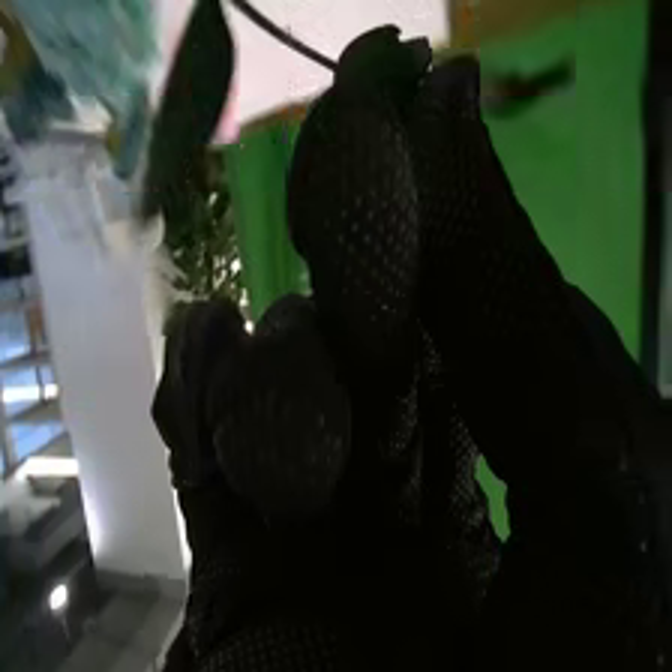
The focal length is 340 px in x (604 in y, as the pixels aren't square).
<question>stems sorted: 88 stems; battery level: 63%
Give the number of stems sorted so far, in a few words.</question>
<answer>88 stems</answer>
<question>I'd like the distance from the camera to the pale column seen at (112, 346). Give it in feet.</question>
<answer>around 9.6ft</answer>
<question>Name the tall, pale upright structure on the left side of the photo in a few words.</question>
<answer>a white column</answer>
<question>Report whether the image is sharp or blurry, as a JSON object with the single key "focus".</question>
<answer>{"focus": "blurry"}</answer>
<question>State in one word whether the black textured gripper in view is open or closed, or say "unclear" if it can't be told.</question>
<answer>unclear</answer>
